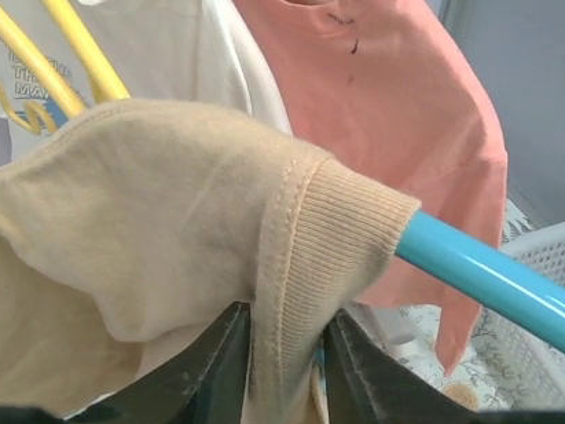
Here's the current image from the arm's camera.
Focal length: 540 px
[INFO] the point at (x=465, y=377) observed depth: 22.6 inches
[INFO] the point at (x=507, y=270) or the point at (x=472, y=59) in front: The point at (x=507, y=270)
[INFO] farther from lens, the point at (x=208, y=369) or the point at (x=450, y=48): The point at (x=450, y=48)
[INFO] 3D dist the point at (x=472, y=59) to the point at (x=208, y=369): 33.4 inches
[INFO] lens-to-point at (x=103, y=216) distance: 6.8 inches
